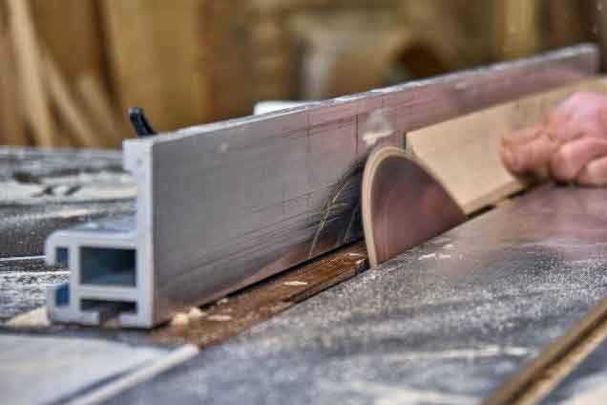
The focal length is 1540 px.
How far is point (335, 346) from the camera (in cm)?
100.5
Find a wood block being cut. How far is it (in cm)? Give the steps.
Pixel: (481, 144)
Edges: (435, 175), (597, 79)
Apparent size = √((597 − 435)² + (175 − 79)²) = 188 px
True size ≈ 18.0 cm
Distance from the camera = focal length × true size ÷ apparent size = 1540 × 18.0 ÷ 188 = 147.4 cm
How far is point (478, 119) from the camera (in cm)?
148.3
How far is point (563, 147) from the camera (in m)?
1.52
